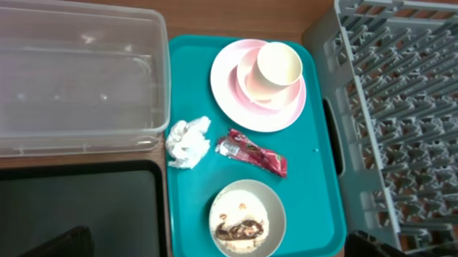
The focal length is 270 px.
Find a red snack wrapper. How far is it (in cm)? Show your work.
Location: (236, 147)
Edges: (219, 138), (286, 163)
Size in the image = √((286 - 219)² + (163 - 138)²) = 72 px
Physical size ≈ 12.7 cm
Distance = focal length · physical size / size in the image = 270 · 12.7 / 72 = 47.6 cm
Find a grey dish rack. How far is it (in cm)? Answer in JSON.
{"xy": [366, 61], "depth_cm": 51.9}
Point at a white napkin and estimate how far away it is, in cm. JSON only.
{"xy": [187, 145], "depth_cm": 37.8}
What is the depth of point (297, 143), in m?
0.49
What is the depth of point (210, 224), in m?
0.41
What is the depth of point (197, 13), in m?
0.52
